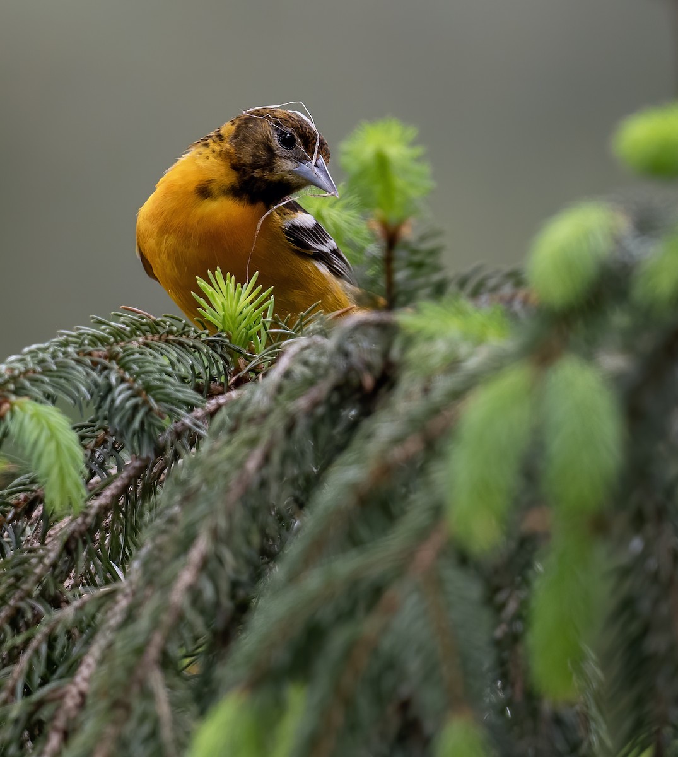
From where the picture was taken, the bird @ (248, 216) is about 18.8 in away.
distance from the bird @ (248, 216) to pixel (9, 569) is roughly 8.7 in
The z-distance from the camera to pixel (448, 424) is 9.7 in.
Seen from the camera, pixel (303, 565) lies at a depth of 9.7 in.
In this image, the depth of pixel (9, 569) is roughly 11.2 in.
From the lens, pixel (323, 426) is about 10.5 in away.
